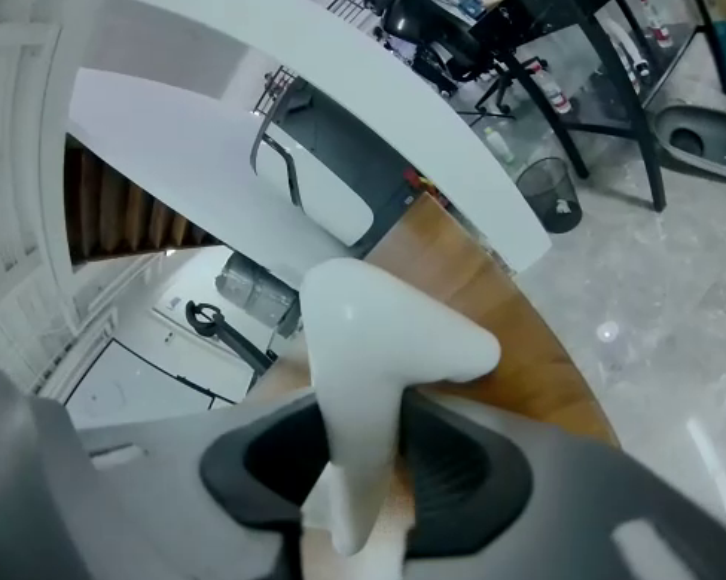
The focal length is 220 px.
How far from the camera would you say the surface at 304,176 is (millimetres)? about 1090 mm
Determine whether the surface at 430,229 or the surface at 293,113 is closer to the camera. the surface at 430,229
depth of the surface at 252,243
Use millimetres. about 1079 mm
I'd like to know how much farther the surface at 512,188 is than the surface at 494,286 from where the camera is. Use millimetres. about 530 mm
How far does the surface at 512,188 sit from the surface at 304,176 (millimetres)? about 980 mm
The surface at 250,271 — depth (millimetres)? about 2145 mm
